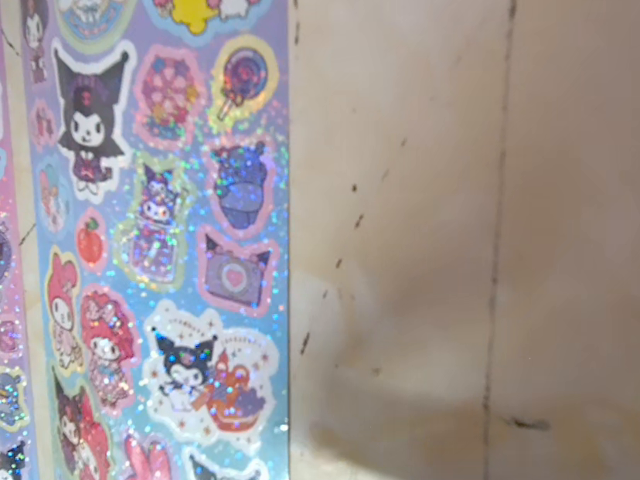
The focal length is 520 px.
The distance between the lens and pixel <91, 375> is 0.140 metres.
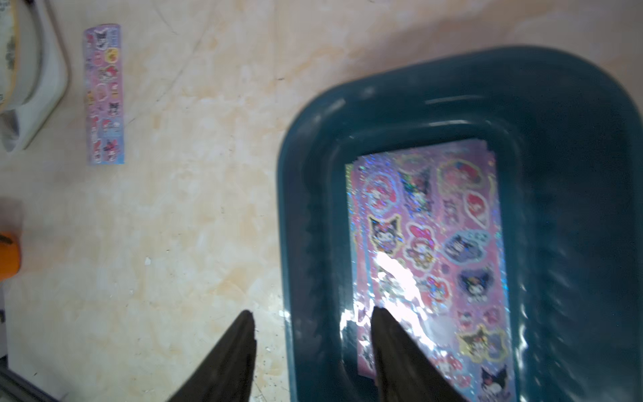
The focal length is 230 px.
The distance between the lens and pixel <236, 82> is 0.230 metres.
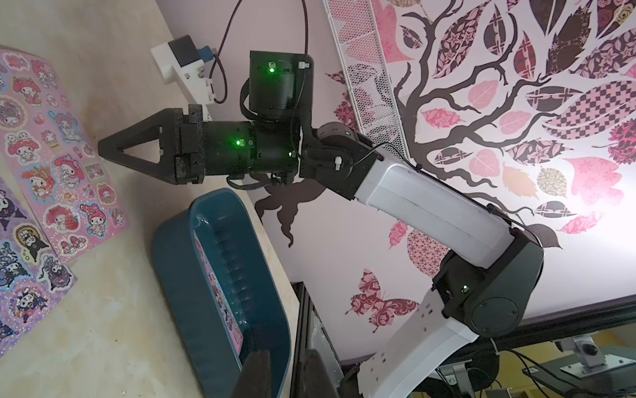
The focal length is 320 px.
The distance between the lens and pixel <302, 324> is 0.740 metres.
